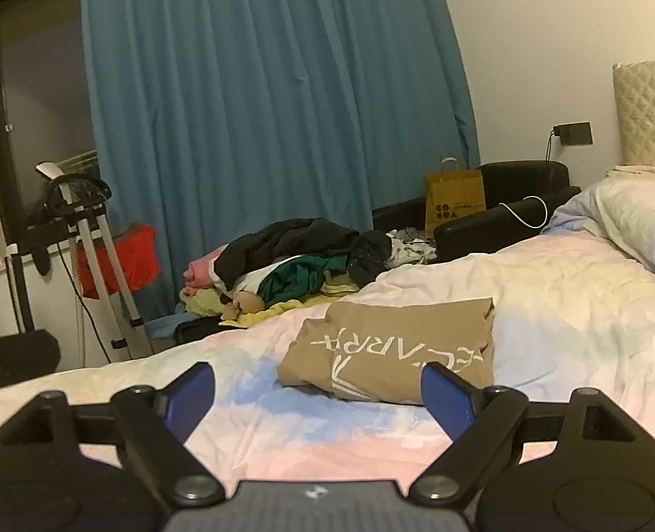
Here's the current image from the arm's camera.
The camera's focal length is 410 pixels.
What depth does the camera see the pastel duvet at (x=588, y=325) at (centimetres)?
50

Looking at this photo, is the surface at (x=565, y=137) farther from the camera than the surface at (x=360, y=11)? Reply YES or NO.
NO

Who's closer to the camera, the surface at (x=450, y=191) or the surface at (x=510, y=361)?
surface at (x=510, y=361)

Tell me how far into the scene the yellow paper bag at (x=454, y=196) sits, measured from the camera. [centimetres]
165

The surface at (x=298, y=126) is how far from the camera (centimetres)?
169

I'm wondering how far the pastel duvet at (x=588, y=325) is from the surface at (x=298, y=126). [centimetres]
146

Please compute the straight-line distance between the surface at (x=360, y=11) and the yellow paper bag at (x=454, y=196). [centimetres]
98

